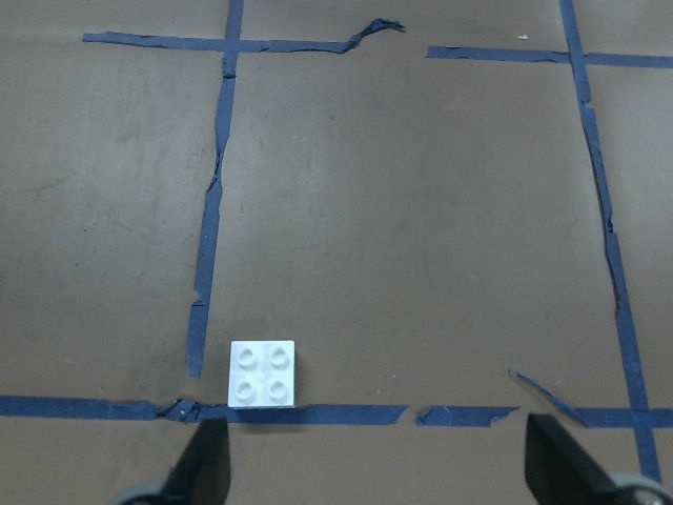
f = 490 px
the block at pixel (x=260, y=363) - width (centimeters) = 3
